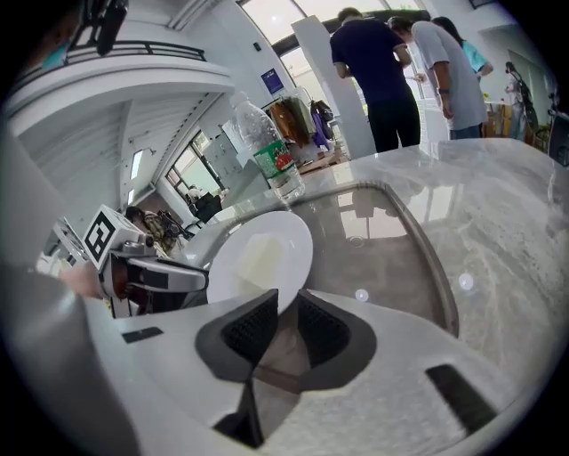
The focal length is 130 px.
Question: From where the camera sits, does the plate at (257, 254) lie nearer than point (404, 245)?
Answer: no

Question: Which of point (240, 148) or point (321, 269) is the shorter distance from the camera?
Answer: point (321, 269)

Question: how far the plate at (257, 254) from point (240, 148)
I need it in centimeters. No need to be exact. Just the number.
Answer: 293

Question: Estimate the distance between the camera and point (215, 143). I need it in centimeters. No need to be exact. Just the number.
Answer: 250

Question: Which lies at a shorter distance from the camera: point (280, 334) or point (212, 289)?
Answer: point (280, 334)

Question: I'm wondering how far point (321, 269) is from point (280, 334). I need it in centimeters. No need to be exact. Just the number.
Answer: 7

